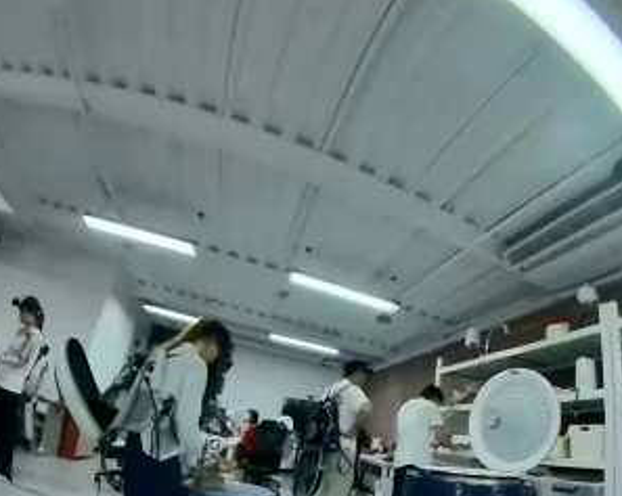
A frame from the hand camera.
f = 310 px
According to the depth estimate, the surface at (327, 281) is 3.27m from the camera.
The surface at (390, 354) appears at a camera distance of 5.42m.
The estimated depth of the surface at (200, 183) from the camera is 3.06m.
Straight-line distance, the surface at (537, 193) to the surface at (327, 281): 2.09m.
